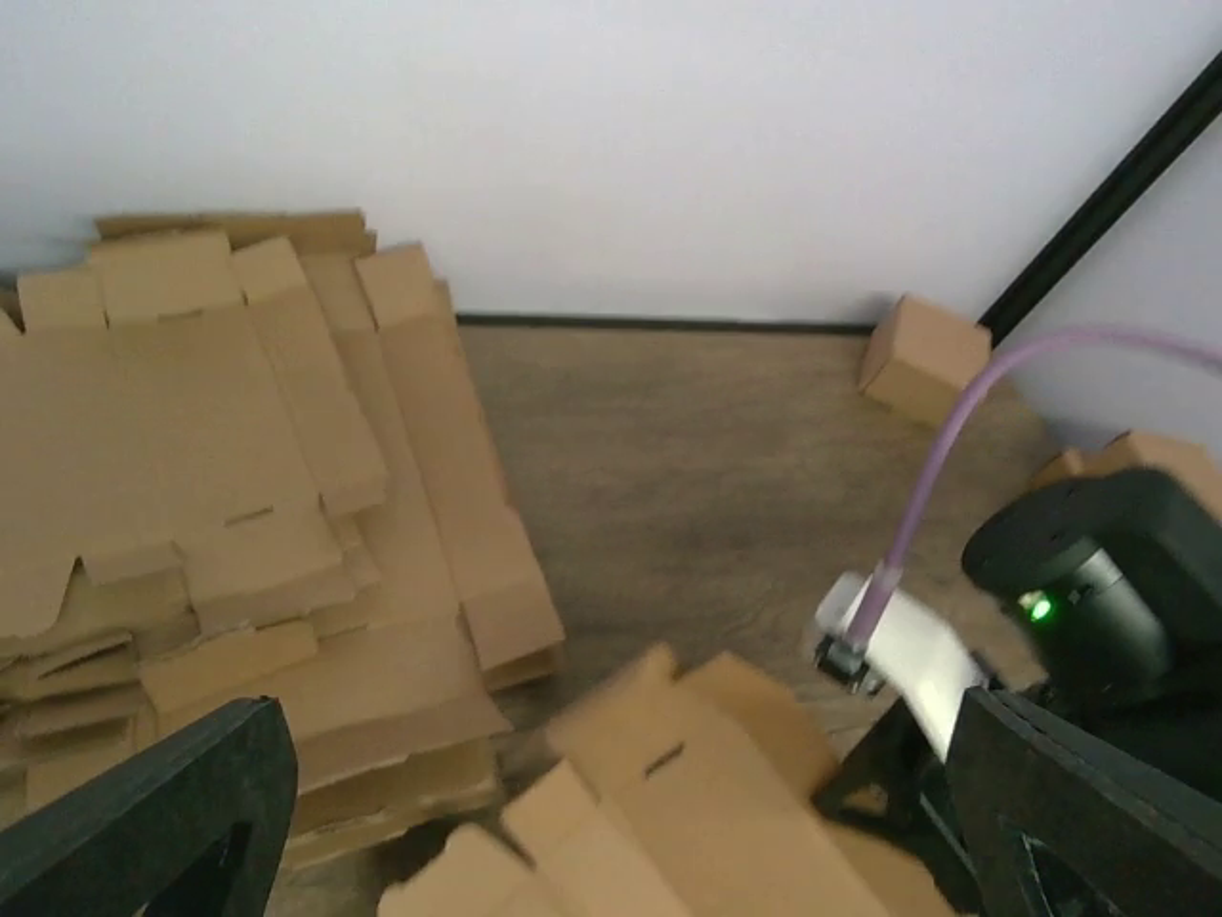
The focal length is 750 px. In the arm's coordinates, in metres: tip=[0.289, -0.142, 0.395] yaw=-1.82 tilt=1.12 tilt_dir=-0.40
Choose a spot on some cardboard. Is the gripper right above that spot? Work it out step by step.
Cardboard: at (503, 591)
Going straight down, the gripper lands: below the image
Offset right in the image ≈ 0.023 m
Offset up in the image ≈ 0.215 m
Image right, in the arm's axes = (cos(yaw), sin(yaw)) = (cos(-1.82), sin(-1.82)) = (-0.247, -0.969)
Image up, in the arm's axes = (-sin(yaw), cos(yaw)) = (0.969, -0.247)
Move = offset right × image right + offset up × image up = 0.023 × (-0.247, -0.969) + 0.215 × (0.969, -0.247) = (0.203, -0.075) m
Target = tip + move = (0.289, -0.142) + (0.203, -0.075) = (0.492, -0.217) m
Length of the move = √(0.203² + (-0.075)²) = 0.216 m
Lined up (within 0.02 m)? 0.216 ≥ 0.02, so no
